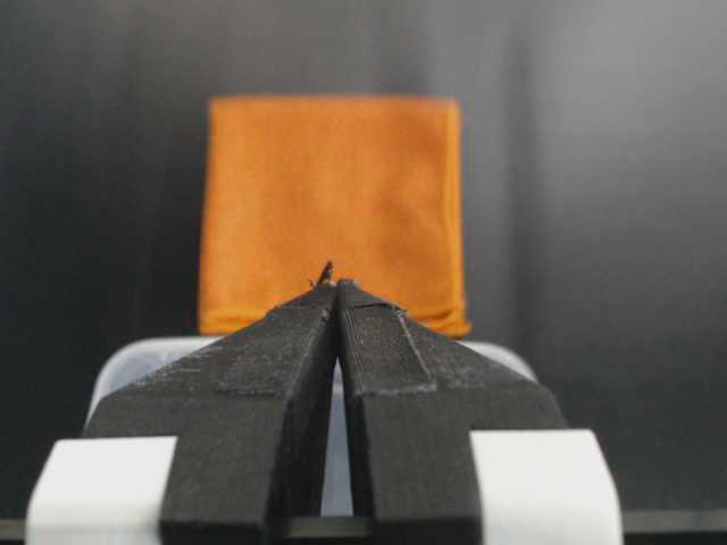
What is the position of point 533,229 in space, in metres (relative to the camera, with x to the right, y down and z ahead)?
(0.107, -0.022, 0.421)

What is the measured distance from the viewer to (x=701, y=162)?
43.4 centimetres

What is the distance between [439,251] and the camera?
410 millimetres

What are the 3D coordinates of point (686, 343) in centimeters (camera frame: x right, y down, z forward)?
(18.7, 4.2, 40.0)

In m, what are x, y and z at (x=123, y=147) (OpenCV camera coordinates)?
(-0.136, -0.073, 0.433)

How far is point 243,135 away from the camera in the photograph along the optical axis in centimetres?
42.8

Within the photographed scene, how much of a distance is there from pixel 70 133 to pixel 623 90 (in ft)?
1.117

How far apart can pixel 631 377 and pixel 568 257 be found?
7.5 centimetres

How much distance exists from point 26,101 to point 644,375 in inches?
15.67

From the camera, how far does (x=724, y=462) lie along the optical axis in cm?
38.2

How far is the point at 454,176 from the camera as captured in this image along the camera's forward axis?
1.399 ft

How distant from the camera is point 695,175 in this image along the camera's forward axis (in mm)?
432

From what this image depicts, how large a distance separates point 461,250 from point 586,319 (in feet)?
0.261

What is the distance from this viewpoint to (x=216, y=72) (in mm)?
448

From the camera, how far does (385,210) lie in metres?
0.415

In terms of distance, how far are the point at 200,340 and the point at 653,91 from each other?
1.030 ft

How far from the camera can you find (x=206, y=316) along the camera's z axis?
1.303 ft

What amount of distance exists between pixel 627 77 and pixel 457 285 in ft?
0.586
